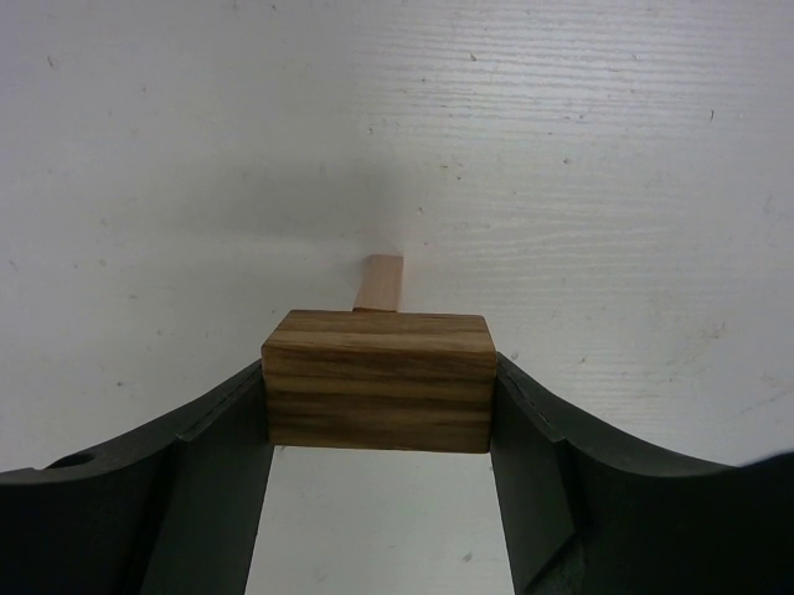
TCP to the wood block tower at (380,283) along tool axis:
5.0 centimetres
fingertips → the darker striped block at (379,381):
2.5 centimetres
